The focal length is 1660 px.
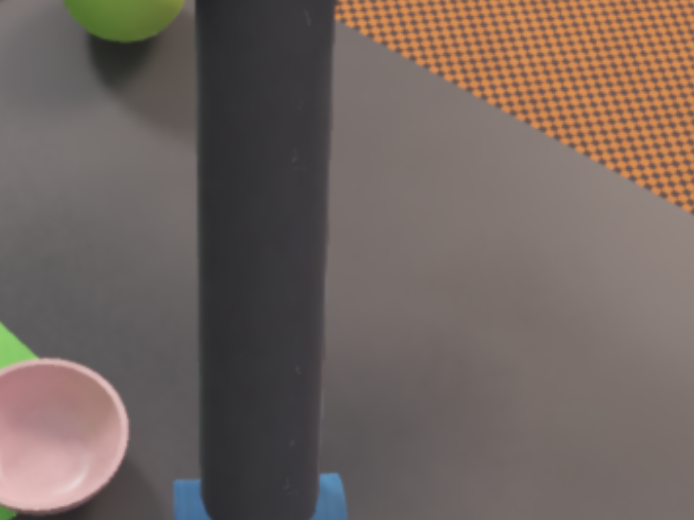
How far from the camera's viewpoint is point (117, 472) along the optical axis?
80.2 cm

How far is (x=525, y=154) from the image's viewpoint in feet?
3.081

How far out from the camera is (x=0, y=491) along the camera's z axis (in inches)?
30.71

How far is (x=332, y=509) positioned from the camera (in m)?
0.561

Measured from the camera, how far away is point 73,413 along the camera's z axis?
81.0cm

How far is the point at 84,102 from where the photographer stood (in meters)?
0.933

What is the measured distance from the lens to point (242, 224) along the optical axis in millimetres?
494

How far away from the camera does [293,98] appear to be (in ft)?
1.562

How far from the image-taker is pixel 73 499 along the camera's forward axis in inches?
29.91
